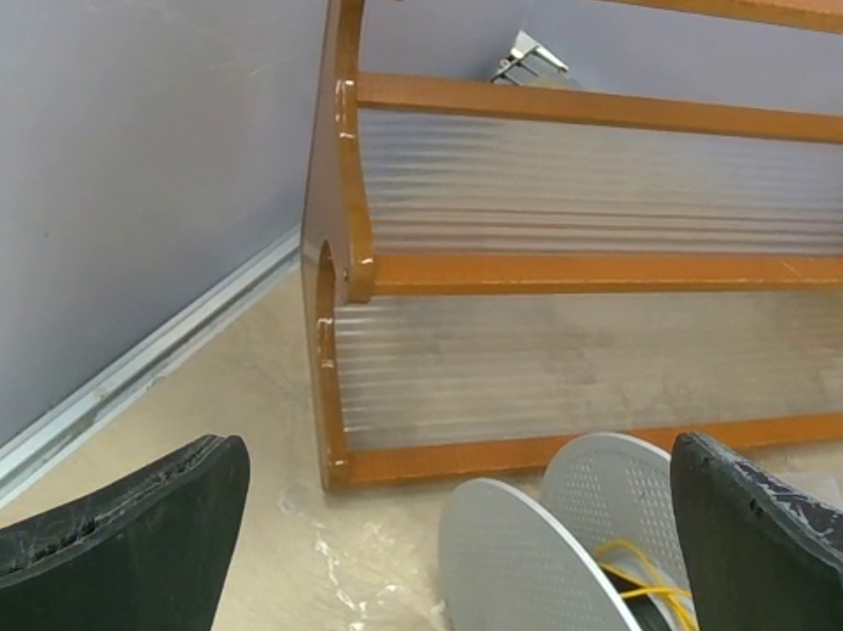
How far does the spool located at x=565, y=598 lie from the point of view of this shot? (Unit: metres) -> 0.28m
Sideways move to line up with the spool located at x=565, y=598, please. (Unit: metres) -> 0.03m right
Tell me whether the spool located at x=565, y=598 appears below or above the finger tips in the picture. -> below
